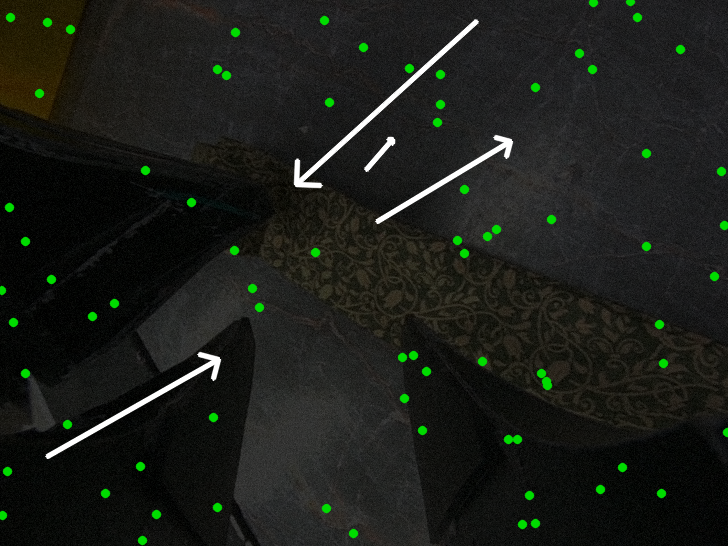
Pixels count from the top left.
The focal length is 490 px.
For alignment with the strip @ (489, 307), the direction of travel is right.
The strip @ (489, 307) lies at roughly 16cm from the camera.
